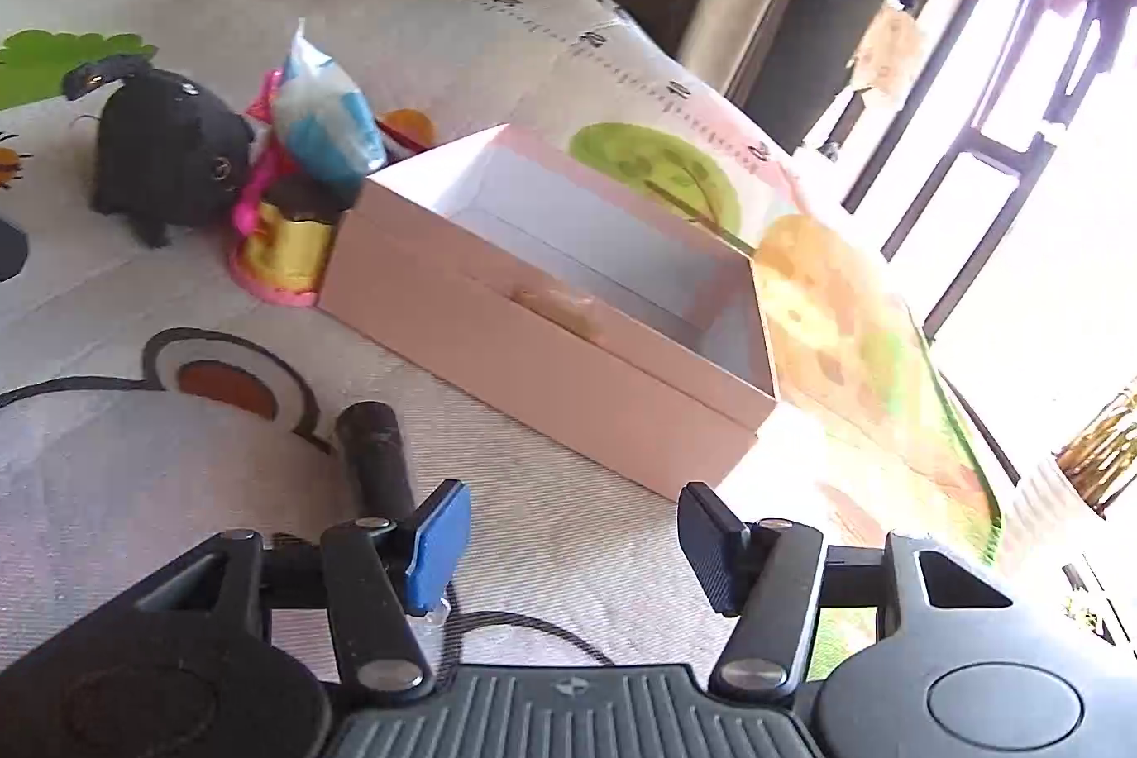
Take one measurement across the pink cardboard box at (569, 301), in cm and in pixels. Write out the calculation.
True size: about 19.2 cm
Edge pixels: (363, 187), (770, 413)
Apparent size = sqrt((770 - 363)^2 + (413 - 187)^2) = 466 px
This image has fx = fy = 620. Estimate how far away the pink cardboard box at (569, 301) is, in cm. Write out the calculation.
Distance = focal length * true size / apparent size = 620 * 19.2 / 466 = 25.5 cm
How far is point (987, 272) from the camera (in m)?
2.312
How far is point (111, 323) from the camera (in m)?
0.193
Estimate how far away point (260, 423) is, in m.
0.200
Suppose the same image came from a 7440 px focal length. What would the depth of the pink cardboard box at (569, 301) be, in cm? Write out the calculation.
Distance = focal length * true size / apparent size = 7440 * 19.2 / 466 = 306.5 cm
